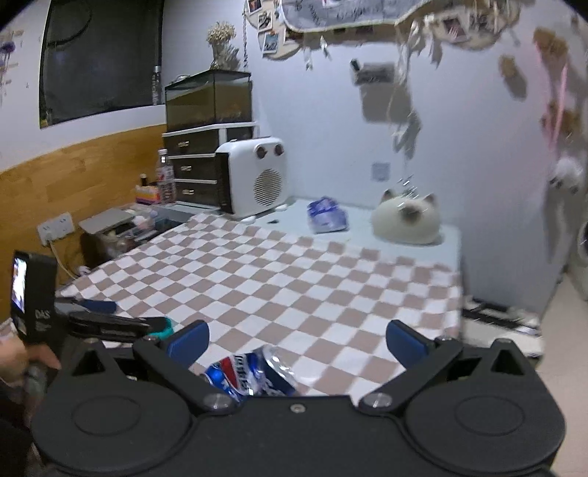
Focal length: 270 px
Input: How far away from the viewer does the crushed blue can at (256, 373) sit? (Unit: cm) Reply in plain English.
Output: The crushed blue can at (256, 373) lies at roughly 26 centimetres from the camera.
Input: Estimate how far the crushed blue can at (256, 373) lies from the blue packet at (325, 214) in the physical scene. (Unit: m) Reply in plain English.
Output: Between the blue packet at (325, 214) and the crushed blue can at (256, 373), the distance is 0.50 metres.
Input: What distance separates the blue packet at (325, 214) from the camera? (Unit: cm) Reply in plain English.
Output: Measured from the camera, the blue packet at (325, 214) is 69 centimetres away.
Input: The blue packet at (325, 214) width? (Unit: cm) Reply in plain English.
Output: The span of the blue packet at (325, 214) from edge to edge is 10 centimetres.
